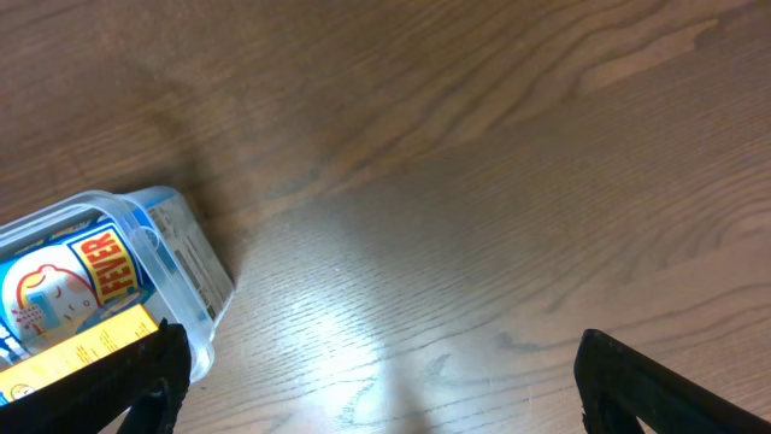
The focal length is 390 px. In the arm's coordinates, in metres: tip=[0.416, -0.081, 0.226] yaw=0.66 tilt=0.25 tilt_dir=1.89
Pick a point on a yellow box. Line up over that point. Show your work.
Yellow box: at (129, 326)
Going straight down, the gripper lands at: (360, 201)
Offset right in the picture ≈ -0.150 m
Offset up in the picture ≈ -0.066 m
Picture right, in the arm's axes = (cos(yaw), sin(yaw)) = (cos(0.66), sin(0.66)) = (0.790, 0.613)
Picture up, in the arm's axes = (-sin(yaw), cos(yaw)) = (-0.613, 0.790)
Move = offset right * picture right + offset up * picture up = -0.150 * (0.790, 0.613) + (-0.066) * (-0.613, 0.790) = (-0.078, -0.144) m
New position = tip + move = (0.416, -0.081) + (-0.078, -0.144) = (0.338, -0.225) m
Distance to move = sqrt((-0.078)^2 + (-0.144)^2) = 0.164 m
Lined up before the move (within 0.02 m)? 0.164 >= 0.02, so no
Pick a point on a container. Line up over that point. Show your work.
Container: at (188, 299)
Going straight down, the gripper lands at: (360, 201)
Offset right in the picture ≈ -0.119 m
Offset up in the picture ≈ -0.055 m
Picture right, in the arm's axes = (cos(yaw), sin(yaw)) = (cos(0.66), sin(0.66)) = (0.790, 0.613)
Picture up, in the arm's axes = (-sin(yaw), cos(yaw)) = (-0.613, 0.790)
Move = offset right * picture right + offset up * picture up = -0.119 * (0.790, 0.613) + (-0.055) * (-0.613, 0.790) = (-0.060, -0.116) m
New position = tip + move = (0.416, -0.081) + (-0.060, -0.116) = (0.356, -0.197) m
Distance to move = sqrt((-0.060)^2 + (-0.116)^2) = 0.131 m
Lined up before the move (within 0.02 m)? 0.131 >= 0.02, so no
